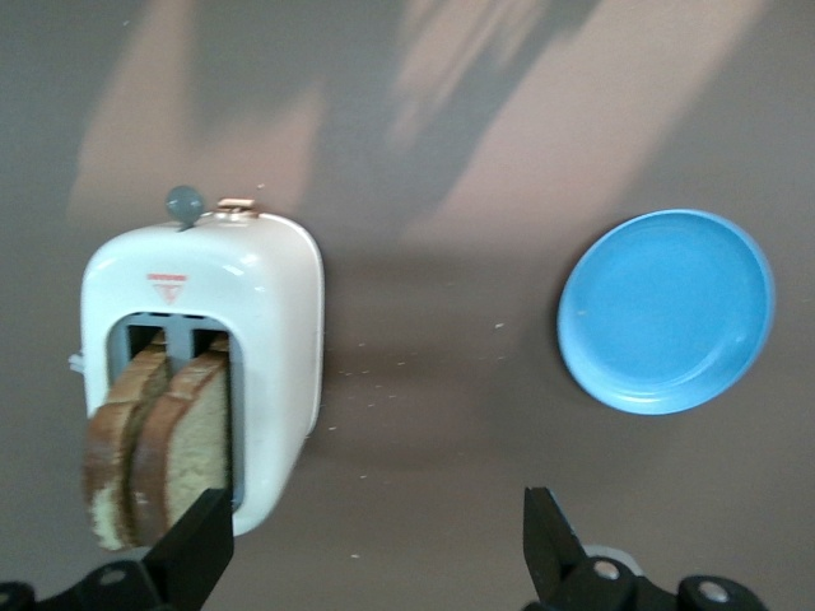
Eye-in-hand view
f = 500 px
Question: Please work out how wide the blue plate is. Answer in millimetres. A rough figure will do. Number only.
Answer: 201

Question: Please compute the straight-line distance between the blue plate @ column 666, row 311 and the bread slice @ column 115, row 427. Answer in millimetres. A rough figure will do. Number only.
Answer: 463

Question: Depth-wise, which is further back, the blue plate or the white toaster?
Answer: blue plate

Question: What's the distance from my viewpoint to the bread slice @ column 115, row 427 (millimetres)? A rough figure will do. Number only.
Answer: 264

